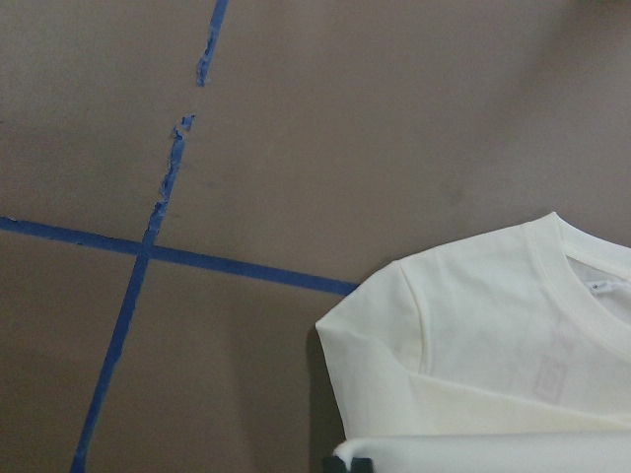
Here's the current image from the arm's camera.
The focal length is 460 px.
The estimated depth of point (540,416) from the camera is 0.309 meters.
From the viewpoint of this photo, point (393,413) is 0.294 meters away.
Looking through the camera, point (507,218) is about 0.355 meters away.
Point (576,190) and point (378,45) are 0.203 meters apart.
The range from the camera to point (378,45) is 0.398 meters.
